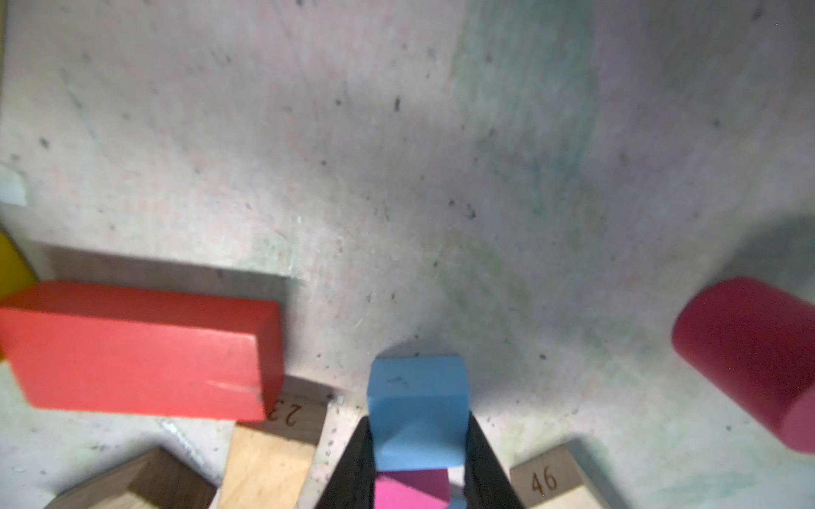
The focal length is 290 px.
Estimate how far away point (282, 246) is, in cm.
7.4
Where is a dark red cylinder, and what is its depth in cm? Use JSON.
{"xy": [750, 353], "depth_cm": 7.1}
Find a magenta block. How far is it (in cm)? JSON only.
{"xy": [406, 490], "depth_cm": 9.3}
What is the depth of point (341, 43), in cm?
5.8
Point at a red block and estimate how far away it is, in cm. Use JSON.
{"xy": [132, 353], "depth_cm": 6.9}
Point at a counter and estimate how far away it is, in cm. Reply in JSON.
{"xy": [397, 153], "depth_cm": 6.6}
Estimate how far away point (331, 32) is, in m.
0.057
